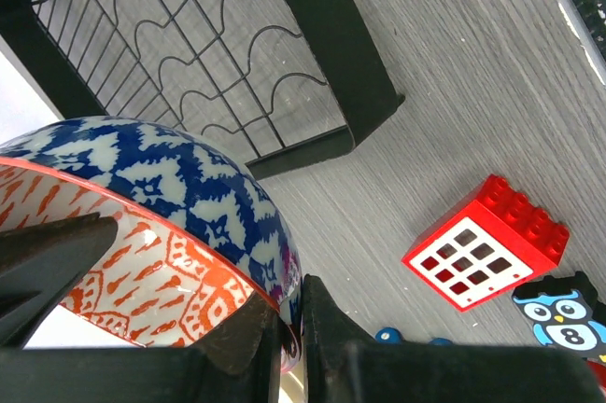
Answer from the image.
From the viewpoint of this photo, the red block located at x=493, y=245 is 26.1 centimetres away.
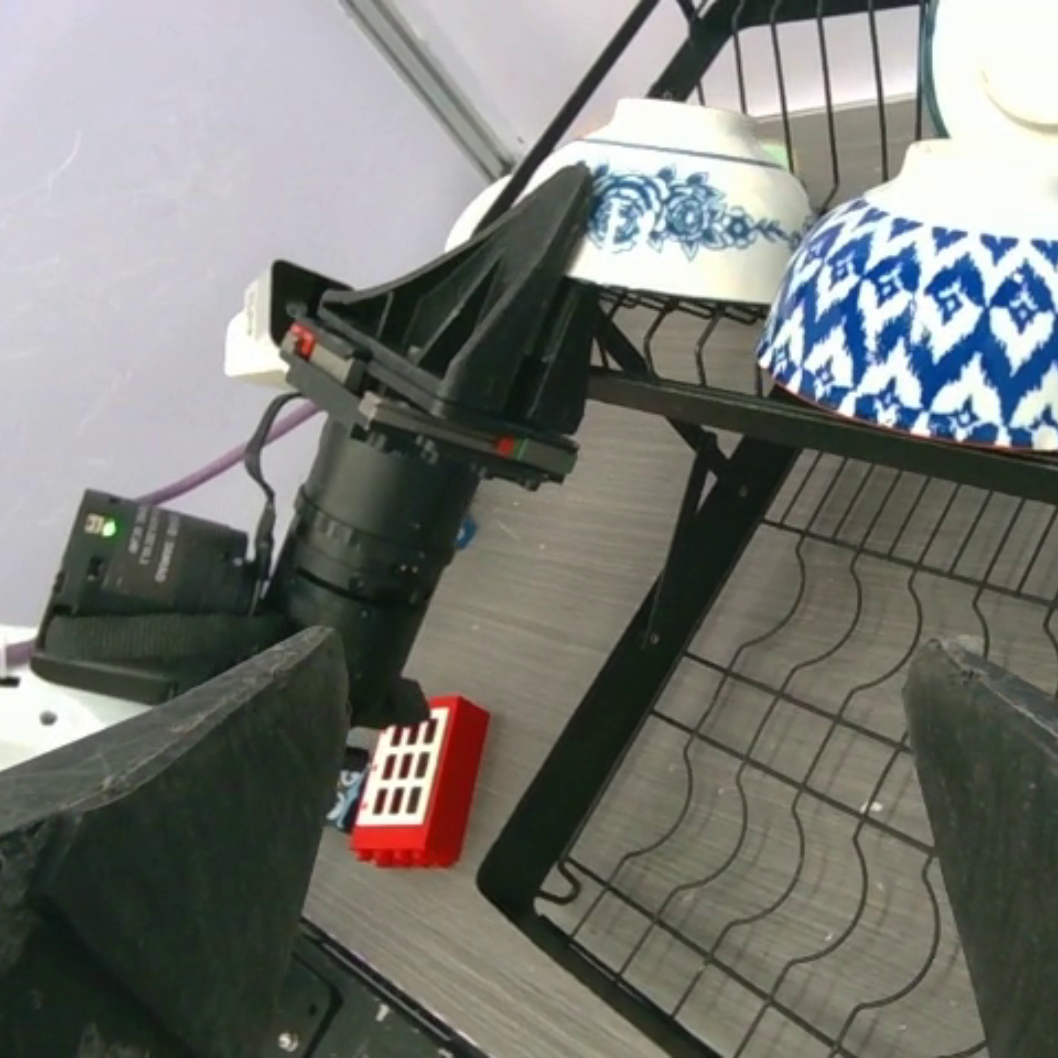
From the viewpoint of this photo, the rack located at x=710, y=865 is 48.1 centimetres away.
